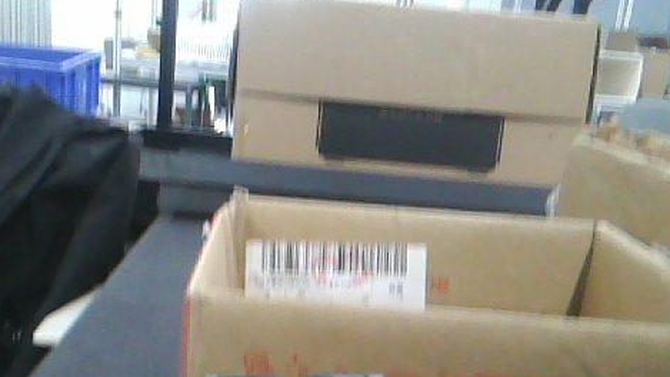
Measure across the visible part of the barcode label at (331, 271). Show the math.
Actual size ≈ 9.8 cm
Edge pixels: (246, 267), (425, 276)
Apparent size = √((425 − 246)² + (276 − 267)²) = 179 px
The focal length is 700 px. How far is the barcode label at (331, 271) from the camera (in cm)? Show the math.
Distance from the camera = focal length × actual size / apparent size = 700 × 9.8 / 179 = 38.3 cm
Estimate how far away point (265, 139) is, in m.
0.970
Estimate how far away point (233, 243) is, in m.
0.382
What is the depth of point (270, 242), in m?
0.386
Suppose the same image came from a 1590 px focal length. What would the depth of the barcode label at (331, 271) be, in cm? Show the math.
Distance from the camera = focal length × actual size / apparent size = 1590 × 9.8 / 179 = 87.1 cm
